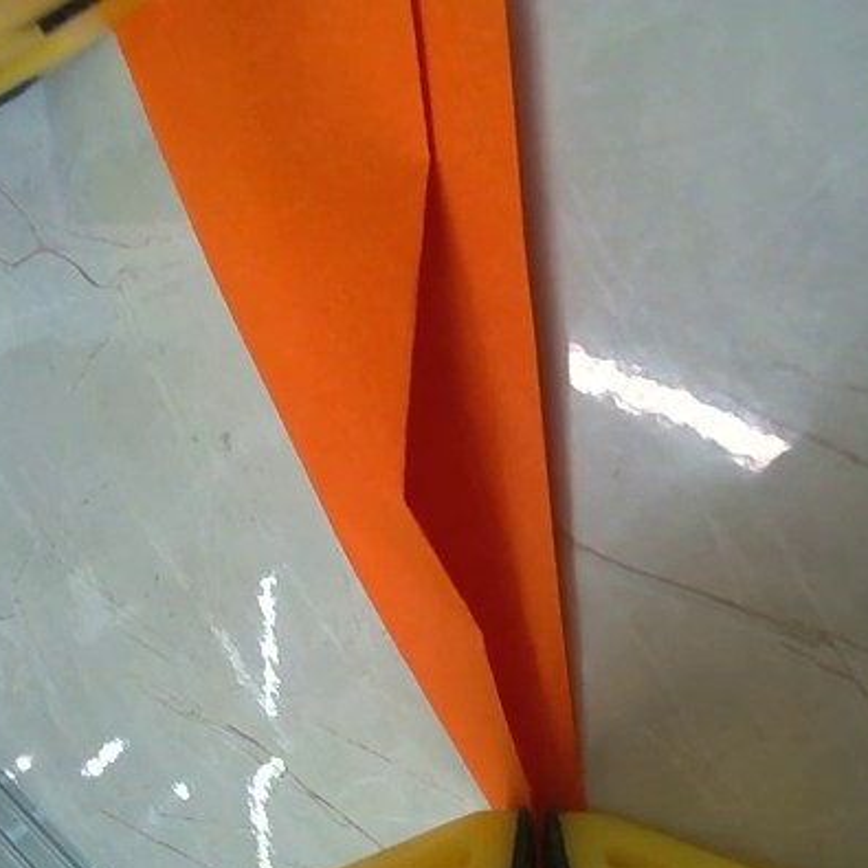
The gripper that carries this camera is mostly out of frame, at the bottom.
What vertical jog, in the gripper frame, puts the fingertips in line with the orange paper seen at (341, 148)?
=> Go 2.7 in up.
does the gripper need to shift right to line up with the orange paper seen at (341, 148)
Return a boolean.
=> false
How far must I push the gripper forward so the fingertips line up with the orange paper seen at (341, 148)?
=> Estimated 0.4 in.
